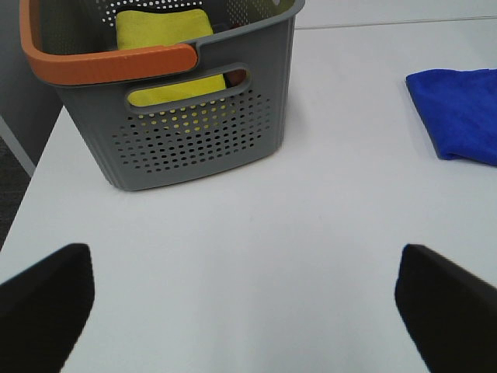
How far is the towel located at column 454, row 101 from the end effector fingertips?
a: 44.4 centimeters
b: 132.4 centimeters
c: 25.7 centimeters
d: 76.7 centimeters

a: 44.4 centimeters

